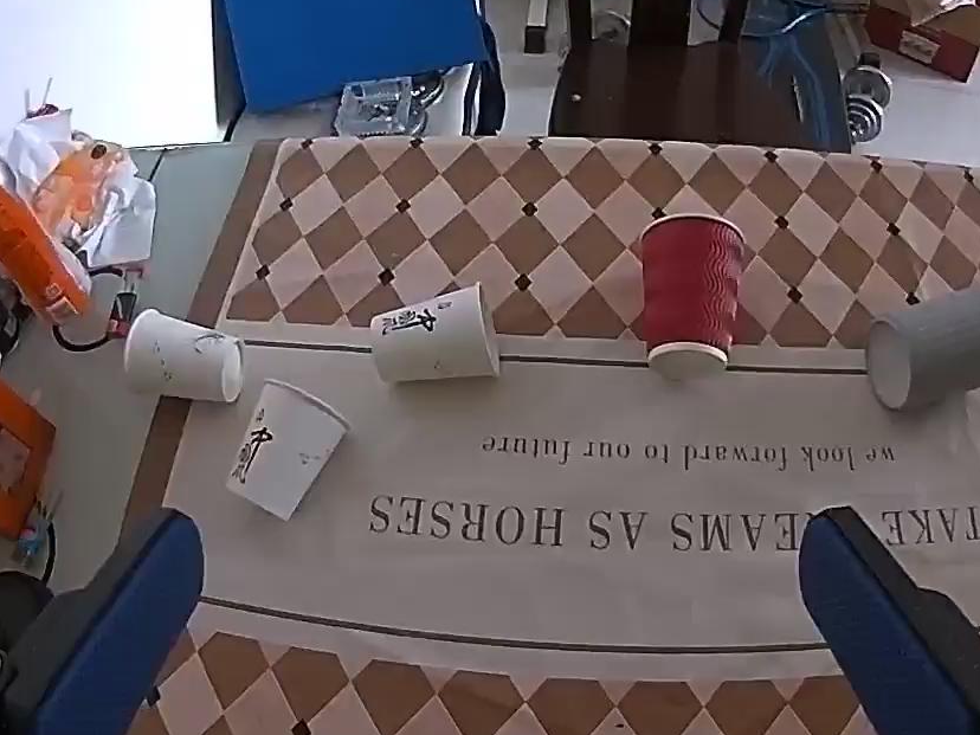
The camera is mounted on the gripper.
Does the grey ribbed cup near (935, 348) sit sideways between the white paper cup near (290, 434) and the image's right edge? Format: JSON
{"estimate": "yes"}
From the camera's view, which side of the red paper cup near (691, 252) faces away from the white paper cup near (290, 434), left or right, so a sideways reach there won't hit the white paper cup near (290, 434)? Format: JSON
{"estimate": "right"}
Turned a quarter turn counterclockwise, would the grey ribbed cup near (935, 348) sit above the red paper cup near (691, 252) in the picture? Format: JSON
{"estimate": "yes"}
